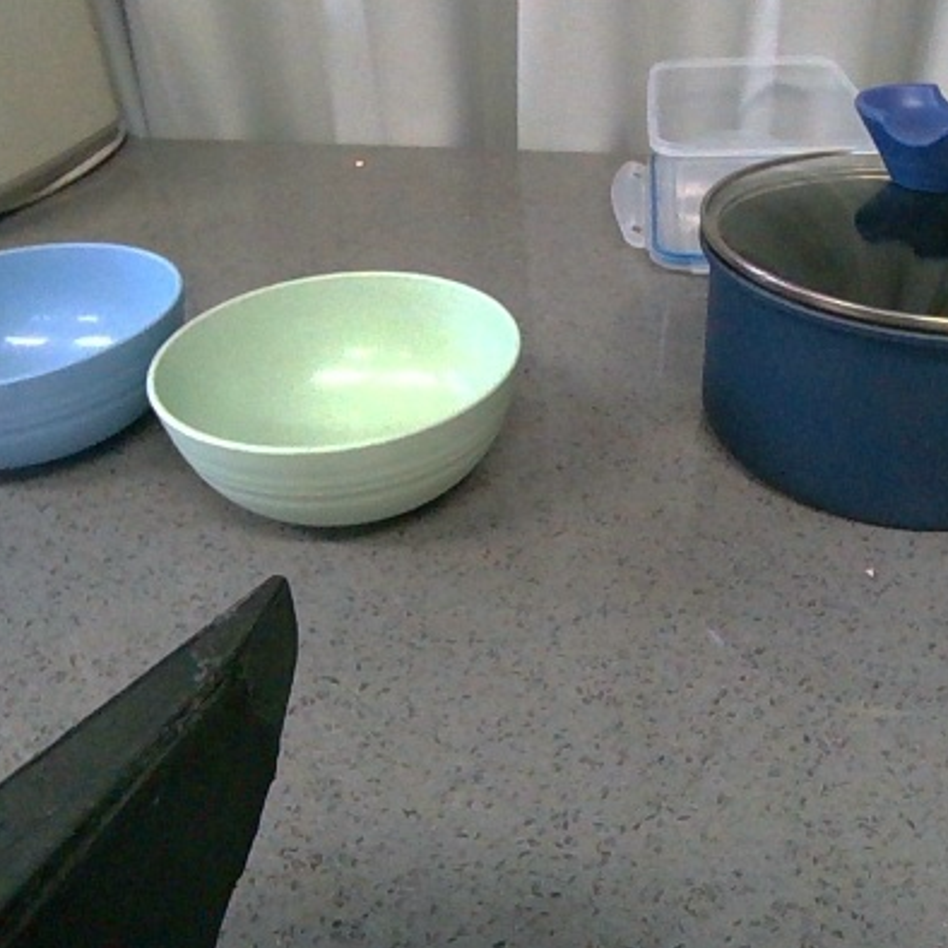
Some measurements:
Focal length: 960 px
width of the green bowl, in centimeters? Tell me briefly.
The width of the green bowl is 12.3 cm.
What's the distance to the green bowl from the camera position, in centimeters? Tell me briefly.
The camera depth at the green bowl is 40.7 cm.
